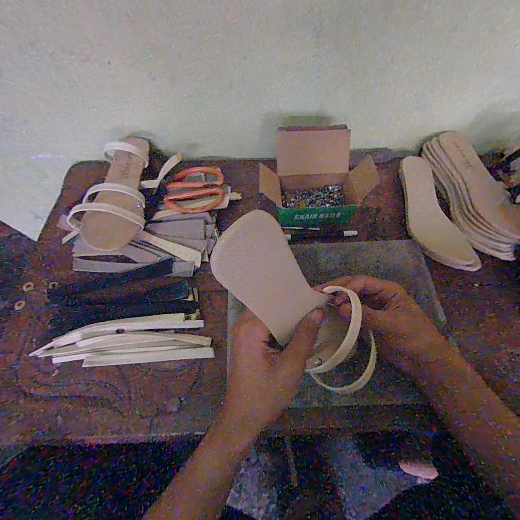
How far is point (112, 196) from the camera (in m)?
0.346
